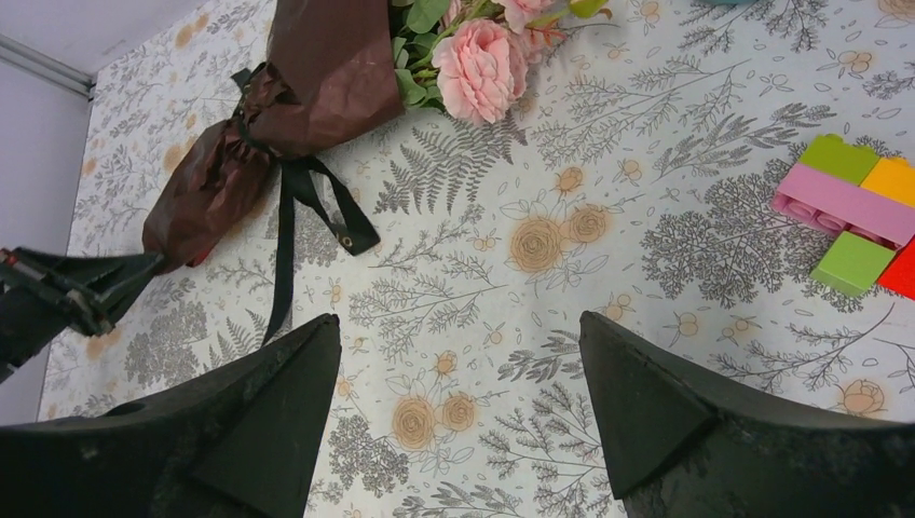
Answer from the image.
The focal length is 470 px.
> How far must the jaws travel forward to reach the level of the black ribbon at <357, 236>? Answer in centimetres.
21.7 centimetres.
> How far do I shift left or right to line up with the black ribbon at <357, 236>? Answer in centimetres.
9.7 centimetres left.
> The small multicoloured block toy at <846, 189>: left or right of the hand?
Right.
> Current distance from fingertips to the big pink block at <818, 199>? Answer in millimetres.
230 millimetres.
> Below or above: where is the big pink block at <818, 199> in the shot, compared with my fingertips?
Above.
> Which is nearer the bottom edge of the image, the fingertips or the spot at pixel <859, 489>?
The spot at pixel <859, 489>.
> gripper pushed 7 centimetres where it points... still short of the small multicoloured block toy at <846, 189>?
Yep.
